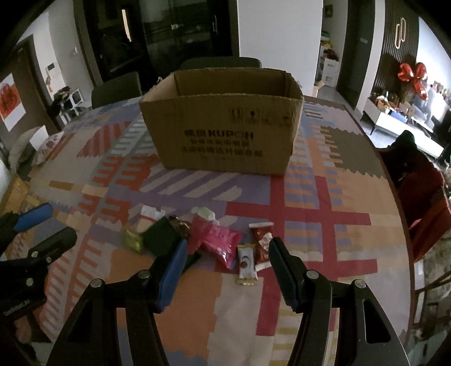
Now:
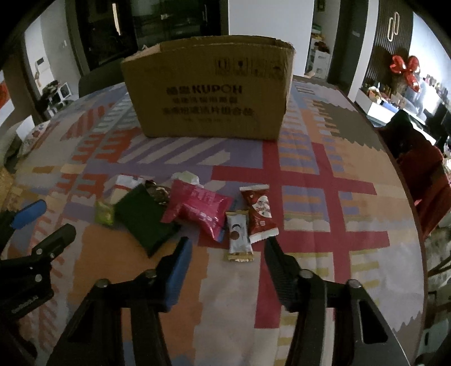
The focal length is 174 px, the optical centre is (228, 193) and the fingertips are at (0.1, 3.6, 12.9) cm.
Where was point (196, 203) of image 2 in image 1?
[213, 240]
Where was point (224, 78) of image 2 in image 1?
[237, 125]
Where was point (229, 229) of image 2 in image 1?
[240, 259]
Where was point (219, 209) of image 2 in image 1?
[231, 243]
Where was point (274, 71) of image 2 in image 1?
[283, 120]
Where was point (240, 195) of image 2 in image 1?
[249, 230]
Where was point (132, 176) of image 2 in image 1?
[155, 207]
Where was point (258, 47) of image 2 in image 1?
[269, 99]
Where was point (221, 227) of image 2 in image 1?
[233, 257]
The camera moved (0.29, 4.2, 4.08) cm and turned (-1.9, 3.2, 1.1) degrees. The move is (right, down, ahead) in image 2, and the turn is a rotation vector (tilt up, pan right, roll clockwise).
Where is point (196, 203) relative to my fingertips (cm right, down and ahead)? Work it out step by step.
In image 1: (213, 240)
Lens distortion: small
Corrected for the turn = (213, 240) rotated by (1.9, -3.2, -1.1) degrees = (204, 235)
Parallax in y = 235 - 203 = 32 px
Pixels from centre = 235 - 193 = 42 px
Depth = (focal length * move down - pixels from centre * move ahead) / parallax = (174 * 4.2 - 42 * 4.08) / 32 = (730.8 - 171.36) / 32 = 559.44 / 32 = 17.5 cm
Right of the camera = (x - centre x) * depth / focal length = (196 - 228) * 17.5 / 174 = -3.2 cm
Down from the camera = (y - centre y) * depth / focal length = (203 - 193) * 17.5 / 174 = 1.0 cm
From the fingertips = (right, down, depth) - fingertips = (-3.2, 1.0, 17.5) - (0.1, 3.6, 12.9) = (-3.3, -2.6, 4.6) cm
Between the fingers? no
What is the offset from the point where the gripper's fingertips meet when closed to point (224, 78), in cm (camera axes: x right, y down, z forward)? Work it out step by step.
In image 1: (237, 125)
Lens distortion: too large to triangulate
Depth by eye: about 18.1 cm
Right of the camera: about -0.5 cm
Down from the camera: about -14.2 cm
From the fingertips = (right, down, depth) - fingertips = (-0.5, -14.2, 18.1) - (0.1, 3.6, 12.9) = (-0.6, -17.8, 5.2) cm
Between the fingers? no
